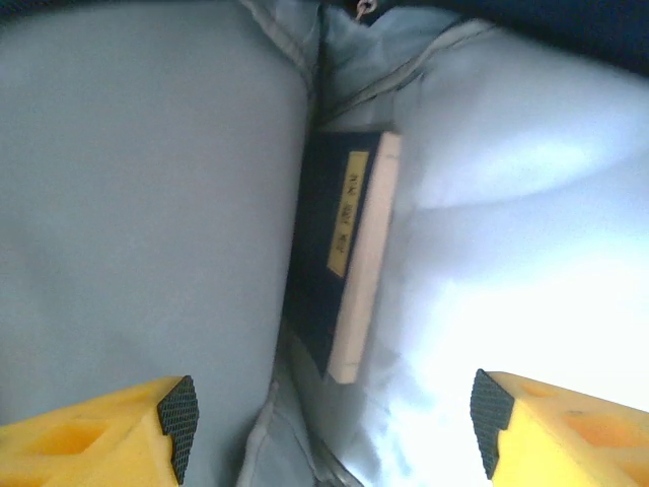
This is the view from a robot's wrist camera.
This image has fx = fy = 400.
Check if point column 125, row 61 is closer to camera than the navy book seen at column 339, row 258. Write 1 for yes and 0 for no.
1
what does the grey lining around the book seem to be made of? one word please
fabric
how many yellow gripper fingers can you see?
two of them
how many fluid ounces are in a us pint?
there are 16 us fluid ounces in a us pint.
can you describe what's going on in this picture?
a dark book with a yellow label is tucked into the corner of what looks like a soft, grey-lined bag or bin. two yellow gripper fingers with dark textured pads reach in from the bottom of the view. the right side is brightly lit while the left is more in shade.
How far does point column 138, row 255 lie from the point of view of this shot? Use centimetres. Answer in a sentence.
The camera sees point column 138, row 255 at a depth of 18.2 cm.
